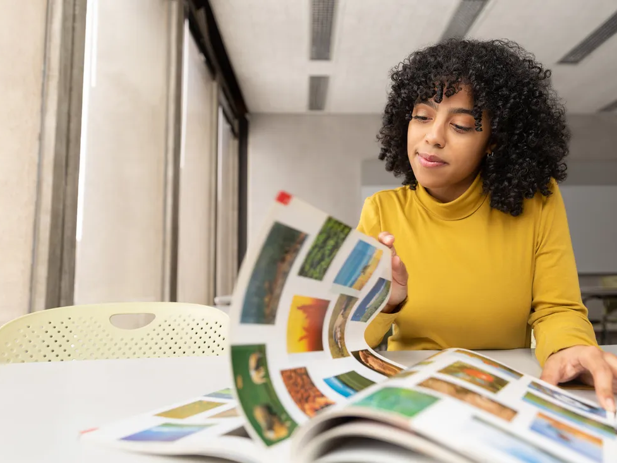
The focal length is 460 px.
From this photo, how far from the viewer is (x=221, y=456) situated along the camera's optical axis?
344 millimetres

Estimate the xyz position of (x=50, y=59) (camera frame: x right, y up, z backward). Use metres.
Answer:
(-0.85, 0.57, -1.55)

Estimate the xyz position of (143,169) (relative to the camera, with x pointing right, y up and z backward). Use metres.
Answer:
(-0.89, 0.33, -2.52)

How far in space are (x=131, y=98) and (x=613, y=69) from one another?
482 cm

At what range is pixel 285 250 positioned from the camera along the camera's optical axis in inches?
14.2

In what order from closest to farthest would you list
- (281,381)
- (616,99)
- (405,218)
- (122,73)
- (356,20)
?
(281,381) < (405,218) < (122,73) < (356,20) < (616,99)

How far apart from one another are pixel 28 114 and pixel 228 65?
3.55m

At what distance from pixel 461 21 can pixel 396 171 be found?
10.6 ft

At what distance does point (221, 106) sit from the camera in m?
5.05

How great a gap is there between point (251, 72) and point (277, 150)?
144cm

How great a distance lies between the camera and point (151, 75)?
2669mm

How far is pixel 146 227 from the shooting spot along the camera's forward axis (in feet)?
8.44

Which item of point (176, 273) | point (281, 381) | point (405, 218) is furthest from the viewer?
point (176, 273)

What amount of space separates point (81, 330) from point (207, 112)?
11.4 feet

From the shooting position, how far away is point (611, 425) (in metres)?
0.40

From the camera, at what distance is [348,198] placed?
6156 mm

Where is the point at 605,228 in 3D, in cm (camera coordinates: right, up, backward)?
(393, 4, -605)

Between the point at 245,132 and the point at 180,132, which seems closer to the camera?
the point at 180,132

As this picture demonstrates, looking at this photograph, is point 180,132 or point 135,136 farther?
point 180,132

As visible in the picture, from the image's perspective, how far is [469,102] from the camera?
3.05ft

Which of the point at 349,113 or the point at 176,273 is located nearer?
the point at 176,273

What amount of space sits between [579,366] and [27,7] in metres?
1.75

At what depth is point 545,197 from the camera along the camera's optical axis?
3.35ft
